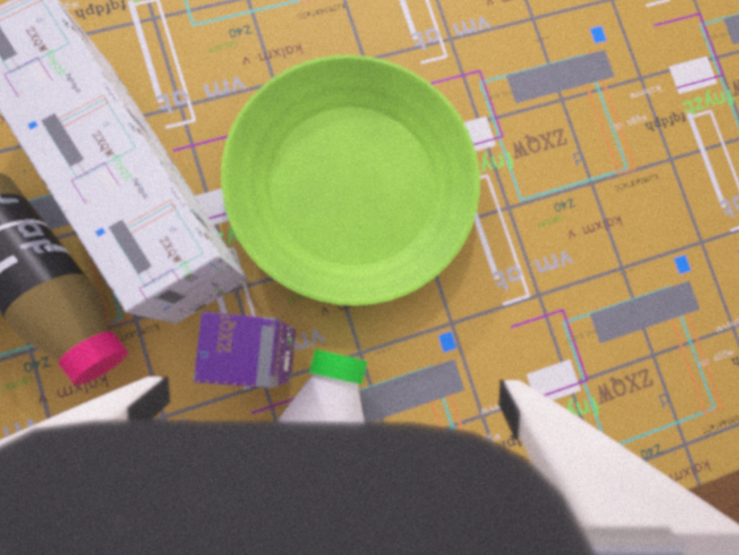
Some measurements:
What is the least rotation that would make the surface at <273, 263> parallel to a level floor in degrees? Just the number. 32
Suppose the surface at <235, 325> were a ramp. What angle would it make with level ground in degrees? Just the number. 0
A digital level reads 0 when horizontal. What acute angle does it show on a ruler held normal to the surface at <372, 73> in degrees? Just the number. 57
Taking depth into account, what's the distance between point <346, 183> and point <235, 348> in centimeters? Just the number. 14
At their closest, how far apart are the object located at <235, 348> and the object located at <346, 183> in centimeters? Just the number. 2
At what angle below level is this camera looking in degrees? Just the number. 80
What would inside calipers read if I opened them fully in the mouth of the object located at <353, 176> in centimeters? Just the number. 15
